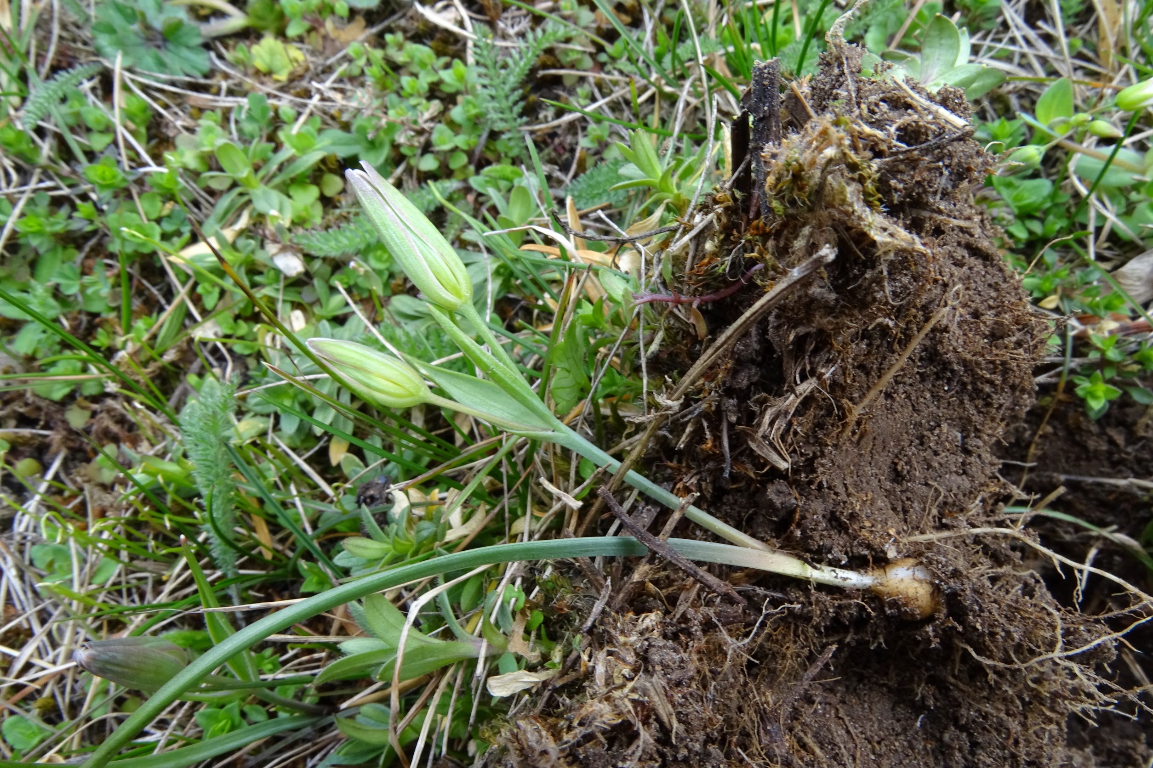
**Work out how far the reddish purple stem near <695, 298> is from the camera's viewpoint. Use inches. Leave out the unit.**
3

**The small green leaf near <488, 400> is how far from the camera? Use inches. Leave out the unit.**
3

